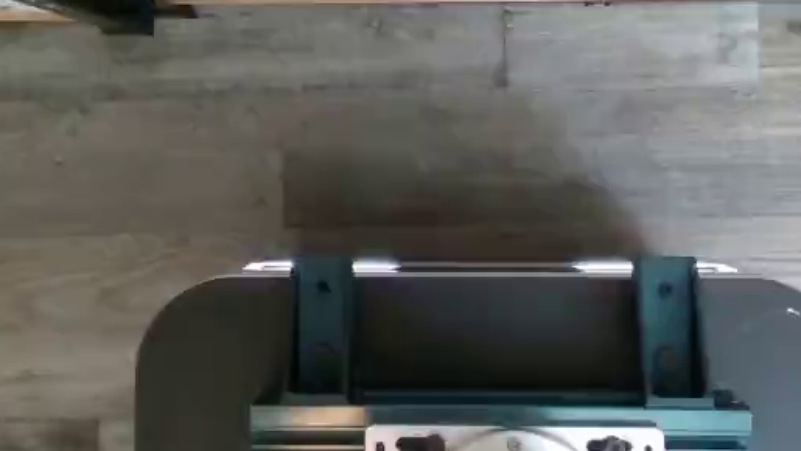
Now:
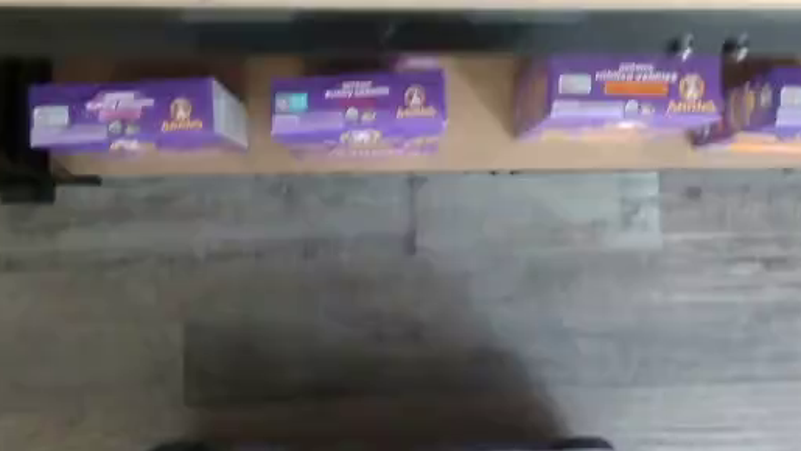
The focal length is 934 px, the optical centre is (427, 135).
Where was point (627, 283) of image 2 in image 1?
[722, 117]
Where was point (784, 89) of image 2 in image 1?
out of view
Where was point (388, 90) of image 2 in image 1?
out of view
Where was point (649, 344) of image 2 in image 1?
[742, 177]
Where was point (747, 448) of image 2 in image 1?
out of view
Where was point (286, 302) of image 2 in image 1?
[380, 133]
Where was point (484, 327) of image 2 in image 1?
[575, 159]
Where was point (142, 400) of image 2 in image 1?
[244, 223]
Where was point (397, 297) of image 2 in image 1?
[488, 130]
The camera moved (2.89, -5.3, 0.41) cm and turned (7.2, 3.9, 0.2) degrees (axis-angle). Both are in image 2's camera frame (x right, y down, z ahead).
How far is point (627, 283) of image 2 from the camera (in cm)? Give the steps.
In image 1: (722, 117)
Lens distortion: small
With the camera's turn undone = (722, 117) rotated by (-7.2, -3.9, -0.2) degrees = (655, 233)
Parallax in y = 233 - 283 = -50 px
Pixels from centre = 233 - 135 = 98 px
Depth = (focal length * move down - pixels from centre * move ahead) / parallax = (934 * (-5.3) - 98 * 0.41) / (-50) = (-4950.2 - 40.18) / (-50) = -4990.38 / (-50) = 99.8 cm
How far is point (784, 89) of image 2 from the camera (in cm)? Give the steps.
In image 1: out of view, so can't triangulate
Estimated depth: about 76.2 cm
